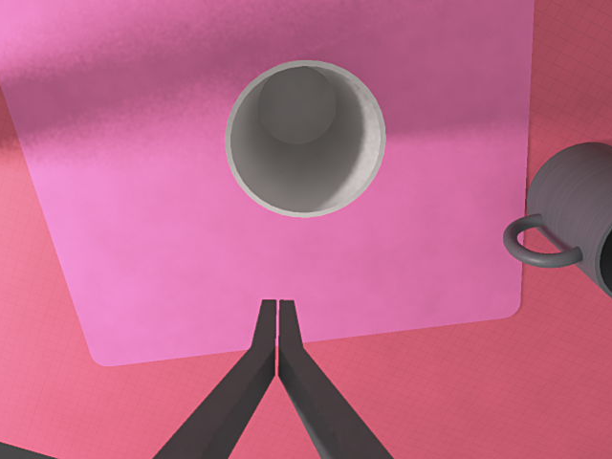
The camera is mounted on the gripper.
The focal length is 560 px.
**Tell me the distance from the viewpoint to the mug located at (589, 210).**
36.9 centimeters

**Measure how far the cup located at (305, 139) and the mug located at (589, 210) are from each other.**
19.6 centimeters

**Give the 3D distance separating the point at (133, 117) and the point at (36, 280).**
16.6 centimeters

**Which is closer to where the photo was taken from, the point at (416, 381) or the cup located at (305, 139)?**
the cup located at (305, 139)

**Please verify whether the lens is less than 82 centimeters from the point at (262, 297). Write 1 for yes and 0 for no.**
1

